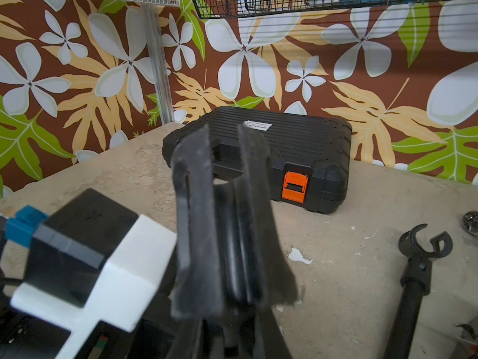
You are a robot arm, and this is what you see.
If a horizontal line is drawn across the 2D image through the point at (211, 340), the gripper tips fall above it.
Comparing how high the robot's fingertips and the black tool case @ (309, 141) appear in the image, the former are lower.
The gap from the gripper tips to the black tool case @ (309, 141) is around 36.4 cm.
